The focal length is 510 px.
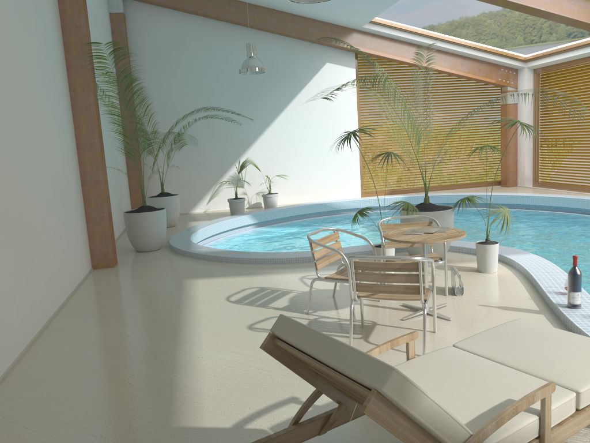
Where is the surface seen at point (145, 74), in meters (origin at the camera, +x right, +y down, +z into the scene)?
(-3.47, -3.41, 11.85)

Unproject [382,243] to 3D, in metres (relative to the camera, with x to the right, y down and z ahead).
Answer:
(0.85, 0.21, 4.96)

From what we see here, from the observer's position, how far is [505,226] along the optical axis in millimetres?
9607

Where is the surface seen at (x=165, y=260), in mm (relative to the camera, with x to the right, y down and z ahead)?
(-1880, 563, 7392)

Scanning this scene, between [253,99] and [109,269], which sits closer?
[109,269]

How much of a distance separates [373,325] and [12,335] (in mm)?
2896

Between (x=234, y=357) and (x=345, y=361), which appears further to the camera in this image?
(x=234, y=357)

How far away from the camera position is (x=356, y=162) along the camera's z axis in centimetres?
1313

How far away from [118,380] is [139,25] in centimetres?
1010

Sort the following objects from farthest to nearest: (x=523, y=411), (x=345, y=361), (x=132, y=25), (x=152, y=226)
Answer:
(x=132, y=25), (x=152, y=226), (x=523, y=411), (x=345, y=361)

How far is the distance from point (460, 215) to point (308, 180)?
12.5ft

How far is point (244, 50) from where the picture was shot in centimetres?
1221

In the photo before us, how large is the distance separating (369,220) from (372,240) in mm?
2287

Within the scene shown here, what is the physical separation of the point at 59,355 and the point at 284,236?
20.4 feet

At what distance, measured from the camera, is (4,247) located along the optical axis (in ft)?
13.2

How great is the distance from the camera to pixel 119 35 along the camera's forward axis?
11326 millimetres

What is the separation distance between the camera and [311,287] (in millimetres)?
4639

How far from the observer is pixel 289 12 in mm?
11973

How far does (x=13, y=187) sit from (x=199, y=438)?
2.83 m

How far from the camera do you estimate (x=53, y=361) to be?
3999mm

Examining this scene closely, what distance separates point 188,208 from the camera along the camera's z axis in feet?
40.9

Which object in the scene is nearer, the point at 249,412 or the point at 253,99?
the point at 249,412

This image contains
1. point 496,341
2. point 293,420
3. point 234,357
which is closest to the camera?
point 293,420
